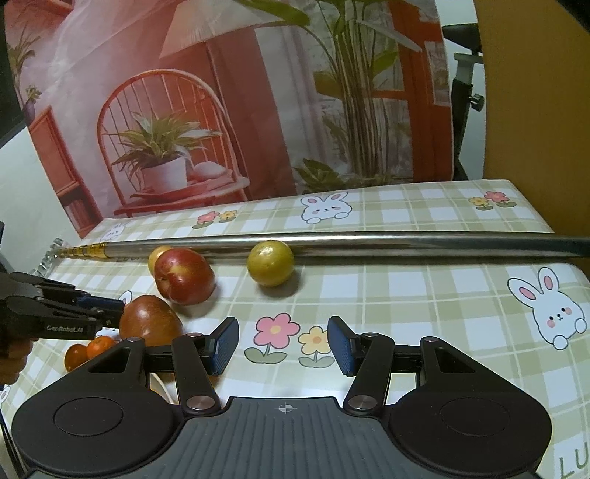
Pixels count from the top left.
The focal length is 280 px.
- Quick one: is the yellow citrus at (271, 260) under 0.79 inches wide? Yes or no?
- no
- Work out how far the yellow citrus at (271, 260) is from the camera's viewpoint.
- 10.8 inches or so.
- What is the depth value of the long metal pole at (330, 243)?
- Estimated at 11.7 inches.
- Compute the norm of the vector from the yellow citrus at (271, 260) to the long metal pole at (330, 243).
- My estimate is 2.7 inches.
